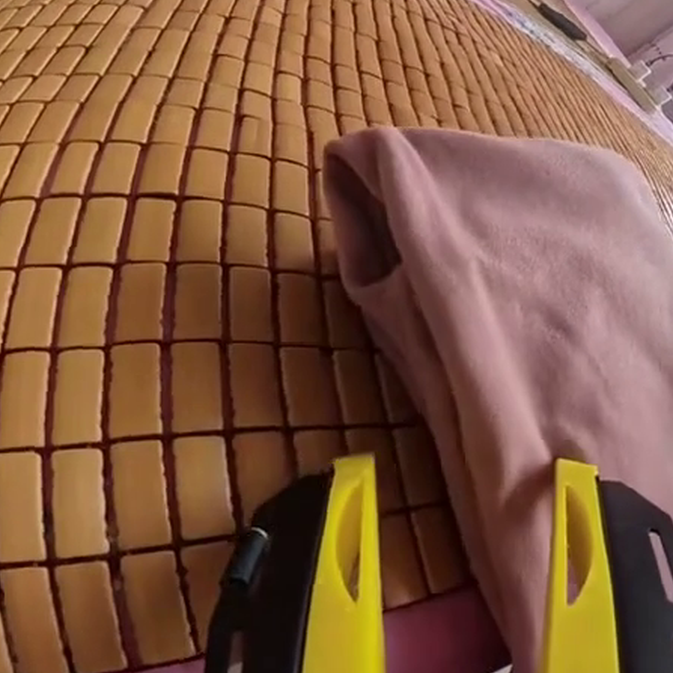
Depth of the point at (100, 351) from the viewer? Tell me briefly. Roughly 162 millimetres from the viewpoint.
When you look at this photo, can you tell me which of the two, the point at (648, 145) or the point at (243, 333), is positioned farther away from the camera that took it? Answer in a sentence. I'd go with the point at (648, 145).
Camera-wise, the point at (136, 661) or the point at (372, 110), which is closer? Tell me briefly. Closer: the point at (136, 661)
